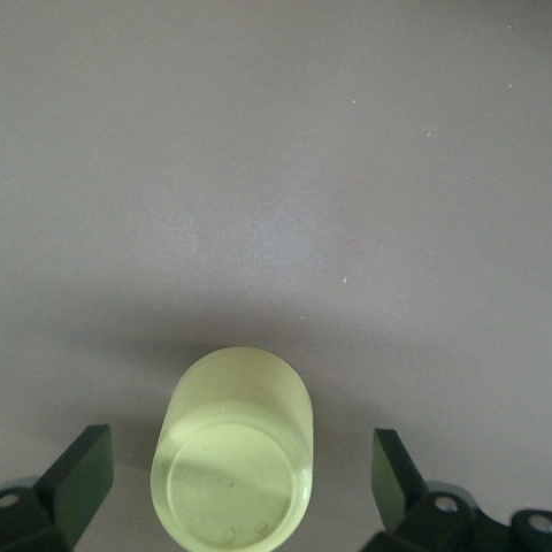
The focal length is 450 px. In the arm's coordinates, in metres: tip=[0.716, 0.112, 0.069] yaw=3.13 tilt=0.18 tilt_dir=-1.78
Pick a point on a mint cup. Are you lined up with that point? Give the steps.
Mint cup: at (232, 462)
Where the gripper would land: (246, 439)
Offset right in the picture ~ -0.004 m
Offset up in the picture ~ -0.004 m
Picture right, in the arm's axes = (cos(yaw), sin(yaw)) = (cos(3.13), sin(3.13)) = (-1.000, 0.012)
Picture up, in the arm's axes = (-sin(yaw), cos(yaw)) = (-0.012, -1.000)
Move = offset right * picture right + offset up * picture up = -0.004 * (-1.000, 0.012) + (-0.004) * (-0.012, -1.000) = (0.004, 0.004) m
Goal = tip + move = (0.716, 0.112) + (0.004, 0.004) = (0.720, 0.116) m
Length of the move = sqrt(0.004**2 + 0.004**2) = 0.006 m
Lined up (within 0.02 m)? 0.006 < 0.02, so yes
